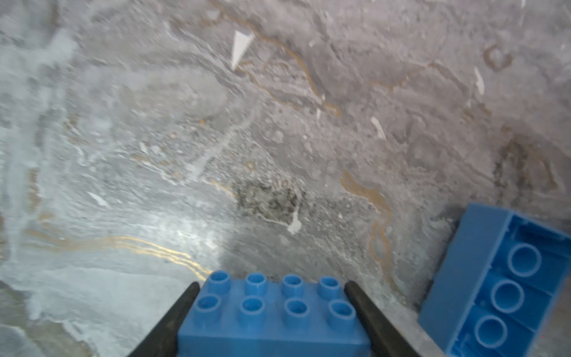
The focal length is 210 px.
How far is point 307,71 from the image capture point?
0.109m

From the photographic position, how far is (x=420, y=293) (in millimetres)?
116

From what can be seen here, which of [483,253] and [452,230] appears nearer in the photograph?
[483,253]

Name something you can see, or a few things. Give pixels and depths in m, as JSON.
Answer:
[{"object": "blue lego", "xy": [272, 326], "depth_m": 0.070}]

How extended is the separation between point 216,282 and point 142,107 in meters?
0.095

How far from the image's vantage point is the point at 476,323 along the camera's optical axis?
95 millimetres

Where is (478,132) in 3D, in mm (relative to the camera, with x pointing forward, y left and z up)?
(113, -99, 22)

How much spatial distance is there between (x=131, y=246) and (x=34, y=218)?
0.060m

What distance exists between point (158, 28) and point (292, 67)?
0.075 m

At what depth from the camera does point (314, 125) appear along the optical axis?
11.0cm

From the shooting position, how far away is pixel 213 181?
11.1 cm

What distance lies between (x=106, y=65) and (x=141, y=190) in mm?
68

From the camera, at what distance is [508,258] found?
0.309ft

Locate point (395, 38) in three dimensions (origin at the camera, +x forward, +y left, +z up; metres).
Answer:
(0.109, -0.056, 0.068)

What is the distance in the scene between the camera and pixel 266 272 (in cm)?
11.4

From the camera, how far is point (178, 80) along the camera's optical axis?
0.352 feet
